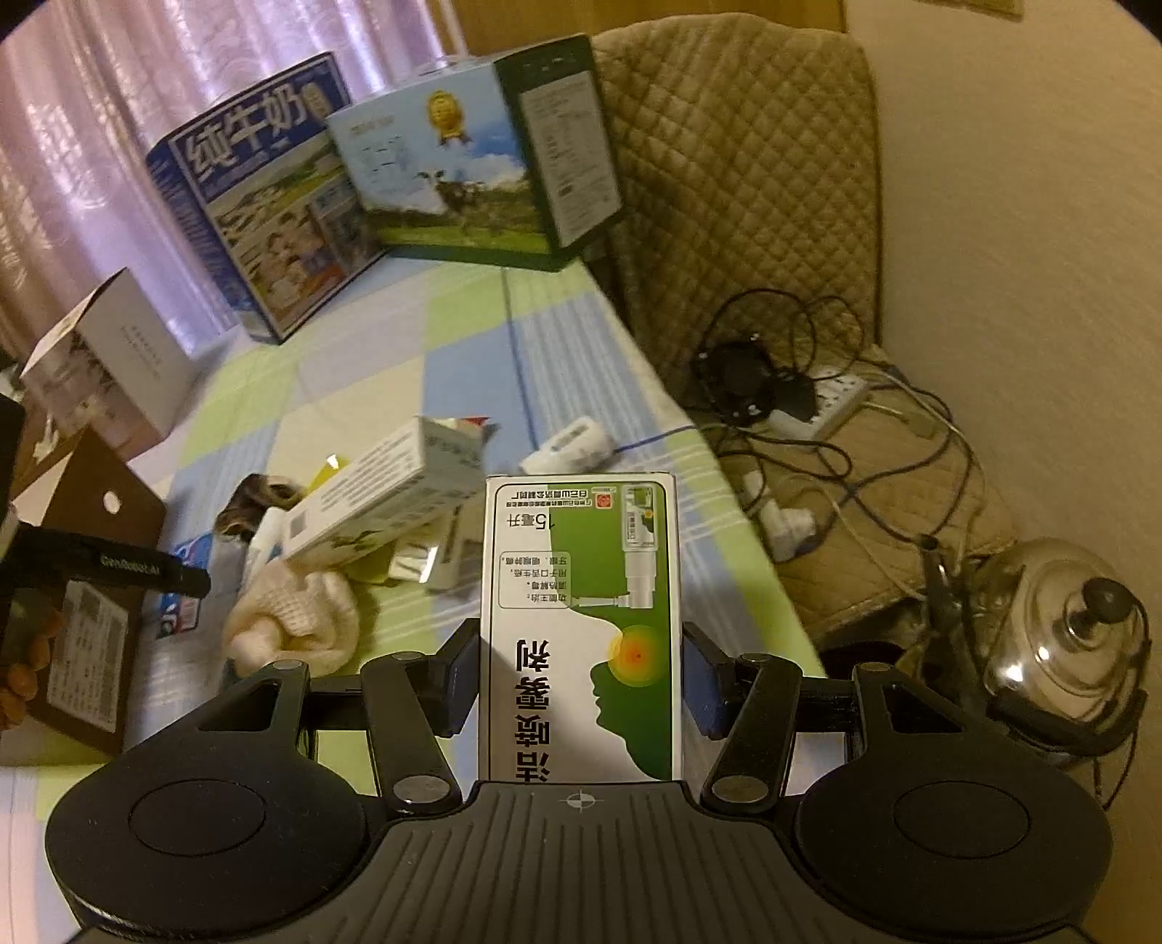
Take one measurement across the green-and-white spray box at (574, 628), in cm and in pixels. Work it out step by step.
Real size ≈ 4.8 cm
Endpoints: (481, 628), (680, 628)
Size in the image = 680 - 481 = 199 px
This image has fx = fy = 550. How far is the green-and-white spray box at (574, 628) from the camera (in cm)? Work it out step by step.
Depth = focal length * real size / size in the image = 550 * 4.8 / 199 = 13.3 cm
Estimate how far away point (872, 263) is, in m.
0.660
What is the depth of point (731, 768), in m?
0.062
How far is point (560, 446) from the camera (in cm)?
29.2
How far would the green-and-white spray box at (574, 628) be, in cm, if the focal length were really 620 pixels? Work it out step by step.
Depth = focal length * real size / size in the image = 620 * 4.8 / 199 = 15.0 cm
